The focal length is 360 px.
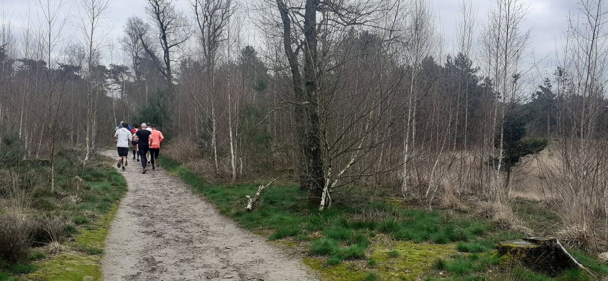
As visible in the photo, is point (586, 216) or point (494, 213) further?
point (494, 213)

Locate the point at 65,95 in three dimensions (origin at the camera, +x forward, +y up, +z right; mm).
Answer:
(12164, 1543, -8112)

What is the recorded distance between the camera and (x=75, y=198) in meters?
8.16

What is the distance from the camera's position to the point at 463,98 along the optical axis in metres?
12.8

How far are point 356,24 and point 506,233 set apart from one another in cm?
562

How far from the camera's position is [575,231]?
6.11 metres

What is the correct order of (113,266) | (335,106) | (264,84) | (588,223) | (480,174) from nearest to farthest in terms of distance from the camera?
(113,266) → (588,223) → (335,106) → (480,174) → (264,84)

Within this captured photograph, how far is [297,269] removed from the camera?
16.6ft

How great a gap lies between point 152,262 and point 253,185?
19.9 feet

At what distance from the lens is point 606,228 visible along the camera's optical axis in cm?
616

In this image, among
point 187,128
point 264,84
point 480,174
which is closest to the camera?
point 480,174

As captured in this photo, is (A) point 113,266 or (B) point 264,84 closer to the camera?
(A) point 113,266

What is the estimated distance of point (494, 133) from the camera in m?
11.5

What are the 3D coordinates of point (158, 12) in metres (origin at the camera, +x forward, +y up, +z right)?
(26.27, 9.36, -10.70)

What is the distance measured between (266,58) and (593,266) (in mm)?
7121

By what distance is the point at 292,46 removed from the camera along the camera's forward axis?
845 centimetres

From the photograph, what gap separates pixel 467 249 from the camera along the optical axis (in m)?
5.60

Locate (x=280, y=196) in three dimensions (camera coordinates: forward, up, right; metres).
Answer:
(9.53, -1.48, -0.63)

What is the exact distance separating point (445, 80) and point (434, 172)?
3482mm

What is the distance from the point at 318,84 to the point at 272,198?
11.8 feet

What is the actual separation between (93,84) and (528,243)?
43.6ft

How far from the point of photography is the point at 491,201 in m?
8.80
